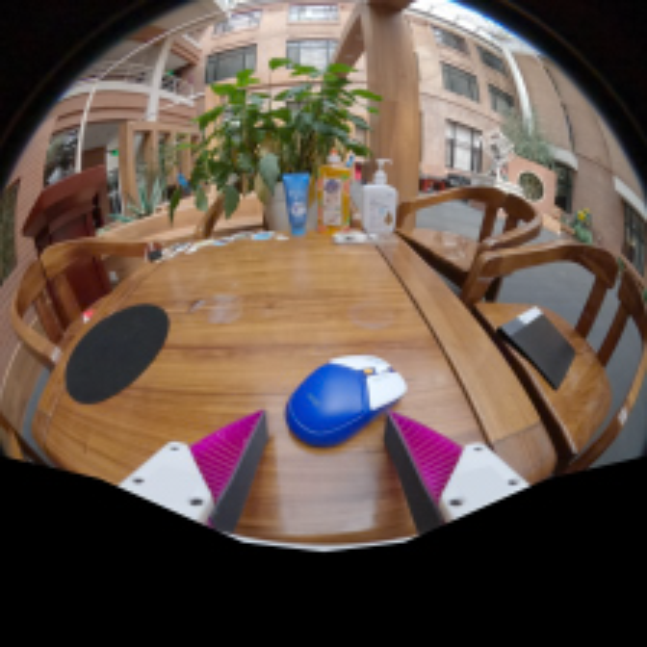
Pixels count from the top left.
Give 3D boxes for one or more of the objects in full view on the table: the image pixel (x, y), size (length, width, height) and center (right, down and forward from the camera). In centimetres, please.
blue computer mouse: [342, 394]; [9.8, 5.4, 3.6]; [1.8, 6.2, 19.6] cm

